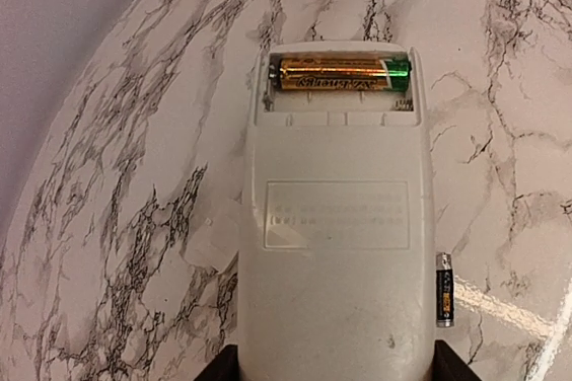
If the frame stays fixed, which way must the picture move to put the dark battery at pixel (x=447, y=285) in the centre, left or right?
left
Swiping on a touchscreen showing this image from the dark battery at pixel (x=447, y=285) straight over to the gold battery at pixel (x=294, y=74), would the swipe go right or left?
left
